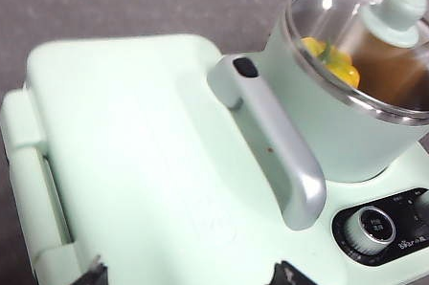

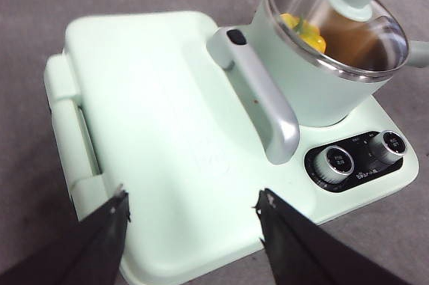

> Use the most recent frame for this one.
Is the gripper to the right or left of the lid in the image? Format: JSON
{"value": "left"}
